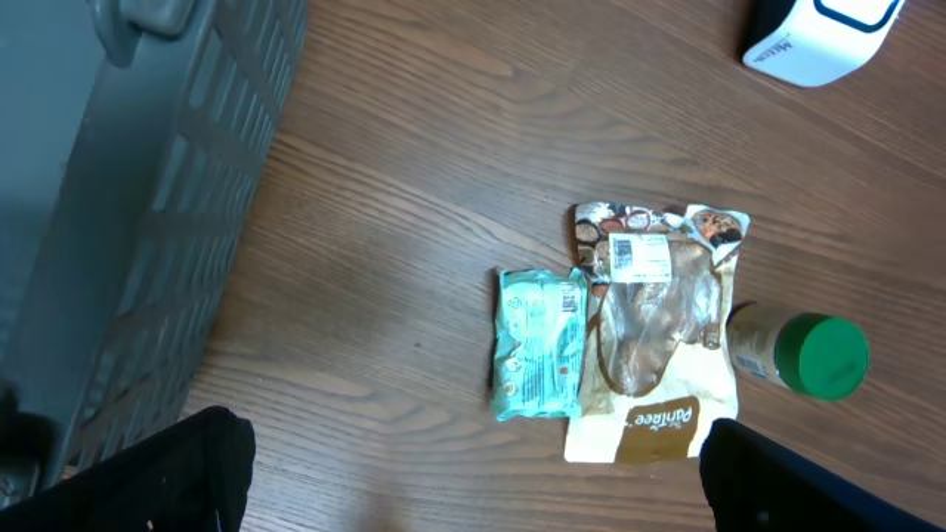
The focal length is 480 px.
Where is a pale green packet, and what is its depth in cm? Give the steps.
Location: (543, 297)
Edges: (536, 416), (542, 271)
Size in pixels = √((542 − 536)² + (416 − 271)²) = 145 px
Actual size ≈ 11.4 cm
Depth = focal length × actual size ÷ size in pixels = 480 × 11.4 ÷ 145 = 37.7 cm
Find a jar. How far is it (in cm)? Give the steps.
Location: (803, 349)
Edges: (786, 386), (807, 312)
Size in pixels = √((807 − 786)² + (386 − 312)²) = 77 px
Actual size ≈ 6.1 cm
Depth = focal length × actual size ÷ size in pixels = 480 × 6.1 ÷ 77 = 38.0 cm
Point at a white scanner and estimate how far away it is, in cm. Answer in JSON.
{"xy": [816, 37], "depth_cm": 38.0}
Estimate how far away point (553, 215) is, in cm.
40.5
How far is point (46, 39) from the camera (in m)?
0.318
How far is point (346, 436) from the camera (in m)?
0.382
